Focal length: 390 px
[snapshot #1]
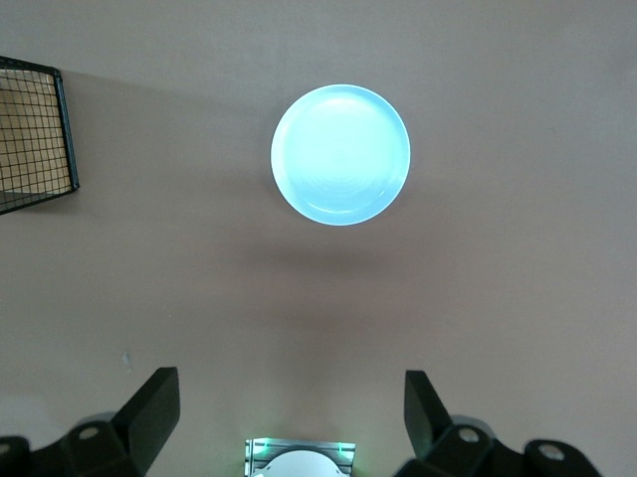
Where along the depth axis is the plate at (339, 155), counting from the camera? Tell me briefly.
52.7 cm or so.
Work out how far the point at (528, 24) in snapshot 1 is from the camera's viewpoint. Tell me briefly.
48.2 cm, roughly.
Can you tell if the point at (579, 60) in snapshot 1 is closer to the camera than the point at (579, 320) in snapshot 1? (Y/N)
Y
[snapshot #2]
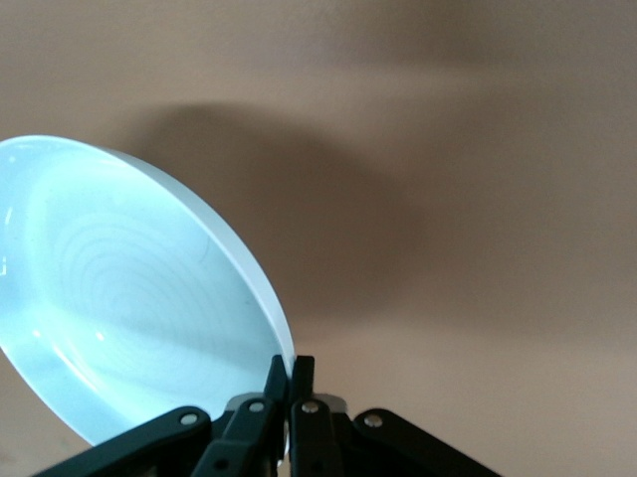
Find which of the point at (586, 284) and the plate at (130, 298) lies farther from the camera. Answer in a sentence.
The farther one is the point at (586, 284).
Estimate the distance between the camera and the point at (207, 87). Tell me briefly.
Close to 21.3 cm.
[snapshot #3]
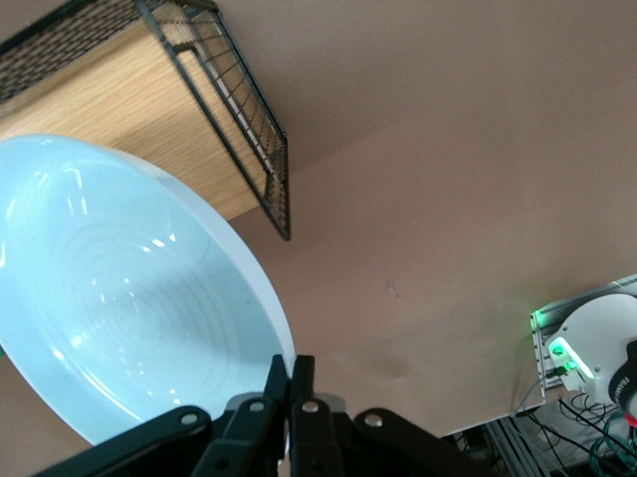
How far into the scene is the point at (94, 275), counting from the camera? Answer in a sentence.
I'd say 19.0 cm.
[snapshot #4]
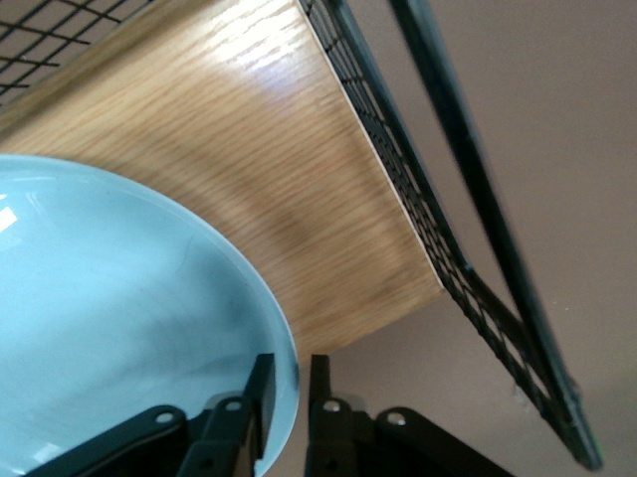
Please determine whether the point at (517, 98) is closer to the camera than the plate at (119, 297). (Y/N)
N
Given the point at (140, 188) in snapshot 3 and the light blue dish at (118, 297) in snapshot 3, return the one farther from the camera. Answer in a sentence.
I'd go with the light blue dish at (118, 297) in snapshot 3.
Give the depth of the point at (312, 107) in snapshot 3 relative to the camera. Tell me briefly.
Maybe 44.3 cm.
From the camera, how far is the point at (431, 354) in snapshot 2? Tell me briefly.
Roughly 29.5 cm.
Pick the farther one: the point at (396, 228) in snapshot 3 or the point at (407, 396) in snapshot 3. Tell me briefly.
The point at (407, 396) in snapshot 3, I'd say.
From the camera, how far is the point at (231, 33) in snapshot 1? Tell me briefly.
47.8 cm.
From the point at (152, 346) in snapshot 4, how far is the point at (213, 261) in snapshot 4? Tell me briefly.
Best guess: 5.2 cm.
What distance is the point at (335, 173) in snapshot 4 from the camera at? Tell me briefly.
About 14.8 cm.
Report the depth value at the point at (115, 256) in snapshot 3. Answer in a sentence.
I'd estimate 18.0 cm.
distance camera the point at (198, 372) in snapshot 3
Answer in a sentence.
It's 19.8 cm away.
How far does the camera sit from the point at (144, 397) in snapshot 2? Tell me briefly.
20.8 cm, roughly.
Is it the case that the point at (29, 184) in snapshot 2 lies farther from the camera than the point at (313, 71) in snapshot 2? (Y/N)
N
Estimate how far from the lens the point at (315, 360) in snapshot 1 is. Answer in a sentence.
I'd say 63.0 cm.
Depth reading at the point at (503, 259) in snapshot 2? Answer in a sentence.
It's roughly 23.8 cm from the lens.
